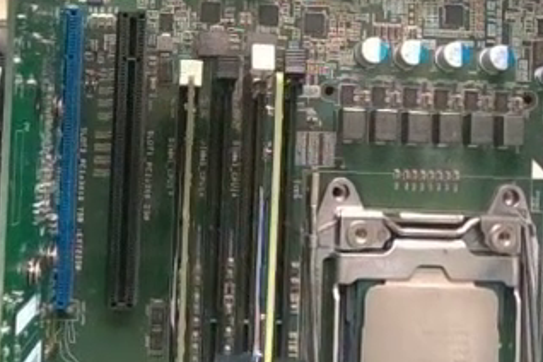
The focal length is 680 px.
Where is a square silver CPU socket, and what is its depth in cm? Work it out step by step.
Pixel: (431, 335)
Endpoints: (361, 344), (501, 344)
Apparent size = 501 - 361 = 140 px
True size ≈ 4.5 cm
Depth = focal length × true size / apparent size = 680 × 4.5 / 140 = 21.9 cm
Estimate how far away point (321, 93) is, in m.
0.218
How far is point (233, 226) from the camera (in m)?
0.212
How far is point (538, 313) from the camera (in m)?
0.220
